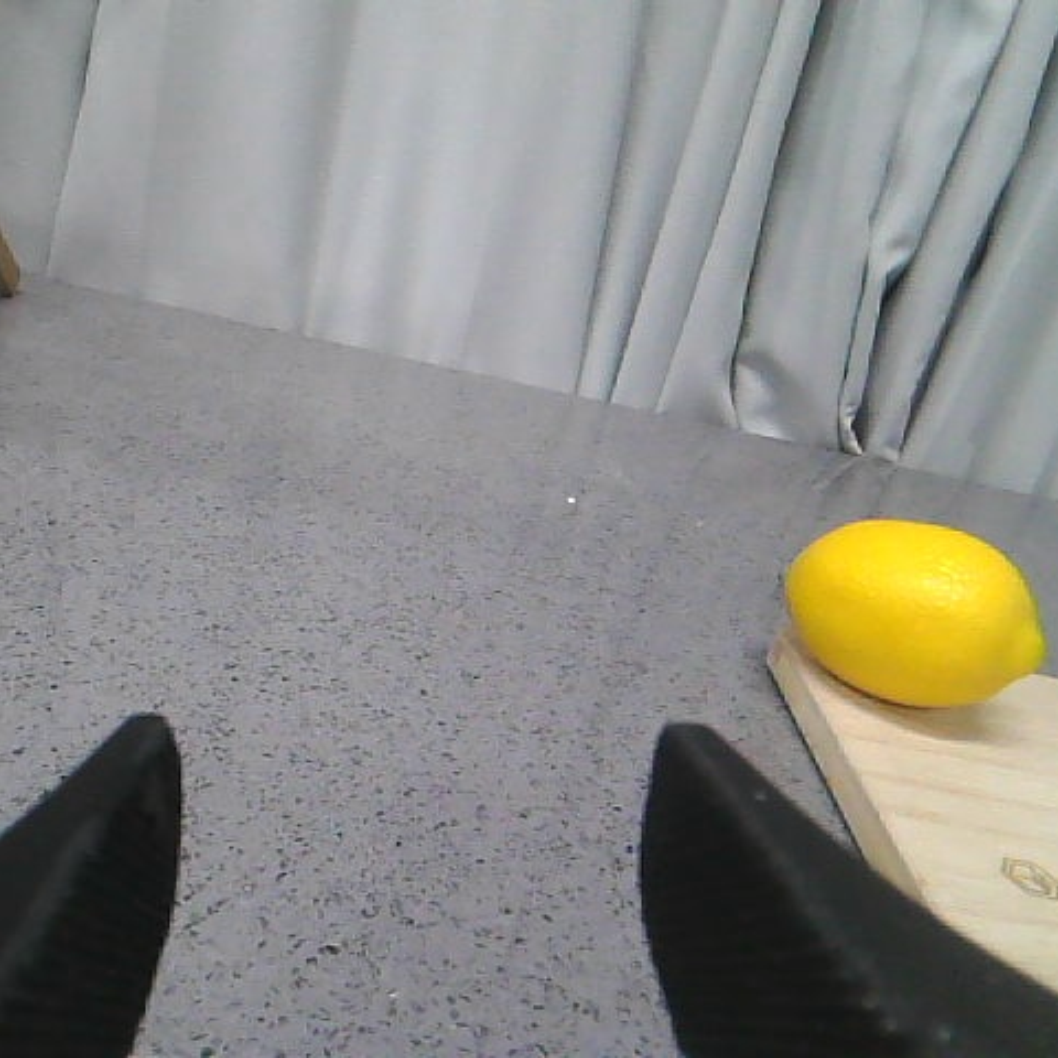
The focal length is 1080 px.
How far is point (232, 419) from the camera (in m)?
0.595
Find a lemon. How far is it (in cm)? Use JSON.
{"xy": [913, 611], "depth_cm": 38.0}
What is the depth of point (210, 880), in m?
0.287
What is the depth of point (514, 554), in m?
0.511
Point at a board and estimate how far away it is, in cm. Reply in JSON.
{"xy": [986, 805], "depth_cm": 36.2}
